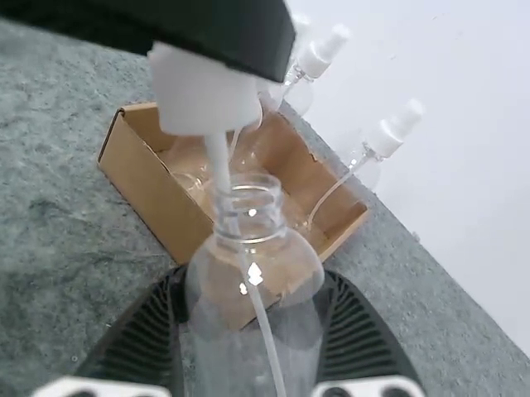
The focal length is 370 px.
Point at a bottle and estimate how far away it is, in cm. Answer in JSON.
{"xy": [280, 266], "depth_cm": 11.1}
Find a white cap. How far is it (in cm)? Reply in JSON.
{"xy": [385, 140], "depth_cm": 25.7}
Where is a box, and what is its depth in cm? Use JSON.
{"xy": [180, 222], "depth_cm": 22.8}
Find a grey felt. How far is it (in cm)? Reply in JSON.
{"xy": [79, 254], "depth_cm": 21.8}
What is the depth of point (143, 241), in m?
0.246
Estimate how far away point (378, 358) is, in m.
0.087
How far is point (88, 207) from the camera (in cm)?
23.9
